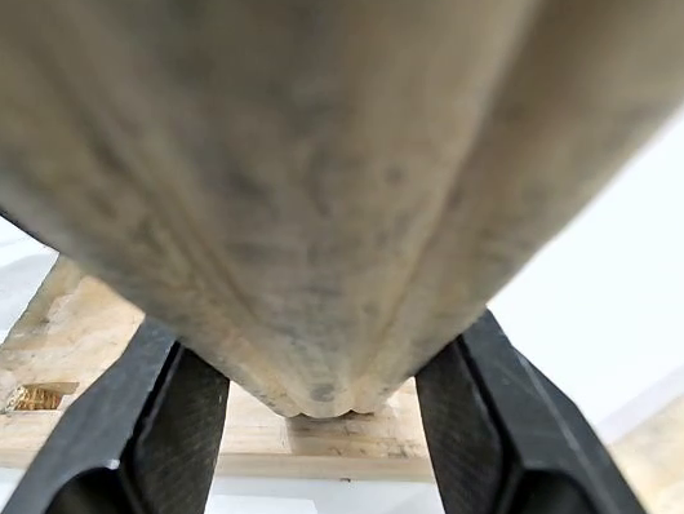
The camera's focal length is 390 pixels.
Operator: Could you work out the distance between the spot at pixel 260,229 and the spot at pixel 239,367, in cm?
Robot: 3.7 cm
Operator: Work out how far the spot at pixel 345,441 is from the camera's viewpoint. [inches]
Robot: 5.0 in
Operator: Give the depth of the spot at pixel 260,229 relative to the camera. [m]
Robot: 0.043 m
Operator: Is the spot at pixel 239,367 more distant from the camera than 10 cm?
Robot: no
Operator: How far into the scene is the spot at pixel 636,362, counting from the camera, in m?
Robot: 0.161 m
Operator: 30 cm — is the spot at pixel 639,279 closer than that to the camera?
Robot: yes
